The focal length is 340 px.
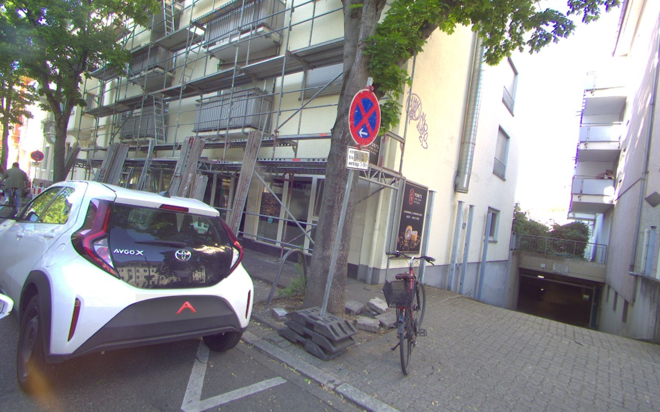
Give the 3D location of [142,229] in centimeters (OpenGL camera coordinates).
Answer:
(-151, -11, -271)

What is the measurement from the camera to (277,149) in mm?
9697

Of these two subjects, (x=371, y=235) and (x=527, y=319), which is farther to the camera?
(x=527, y=319)

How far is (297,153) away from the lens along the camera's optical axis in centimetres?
915

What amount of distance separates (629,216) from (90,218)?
669 inches

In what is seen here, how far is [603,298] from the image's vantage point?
17847 mm

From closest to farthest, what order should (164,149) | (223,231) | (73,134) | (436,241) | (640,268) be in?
1. (223,231)
2. (436,241)
3. (640,268)
4. (164,149)
5. (73,134)

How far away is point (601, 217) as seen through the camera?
23.6 meters

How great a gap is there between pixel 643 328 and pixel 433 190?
6.76 m

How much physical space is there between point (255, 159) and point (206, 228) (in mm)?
4383

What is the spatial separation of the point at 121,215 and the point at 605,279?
21933 millimetres

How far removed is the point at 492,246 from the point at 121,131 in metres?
17.2

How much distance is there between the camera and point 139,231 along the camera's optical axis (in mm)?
2787

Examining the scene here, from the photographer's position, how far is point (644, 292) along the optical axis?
9.57 metres

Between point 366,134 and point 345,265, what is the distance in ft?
5.99

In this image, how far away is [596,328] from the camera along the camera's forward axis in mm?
19332

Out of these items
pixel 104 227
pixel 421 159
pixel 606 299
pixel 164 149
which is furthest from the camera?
pixel 606 299

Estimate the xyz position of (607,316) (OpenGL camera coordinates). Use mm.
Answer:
(12845, -4509, -15766)

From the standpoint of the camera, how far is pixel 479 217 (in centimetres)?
1237

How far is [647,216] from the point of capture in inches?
415

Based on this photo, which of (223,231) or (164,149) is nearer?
(223,231)

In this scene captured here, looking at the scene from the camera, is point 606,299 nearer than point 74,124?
Yes

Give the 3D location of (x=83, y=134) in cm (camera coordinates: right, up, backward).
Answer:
(-1514, 476, -2073)
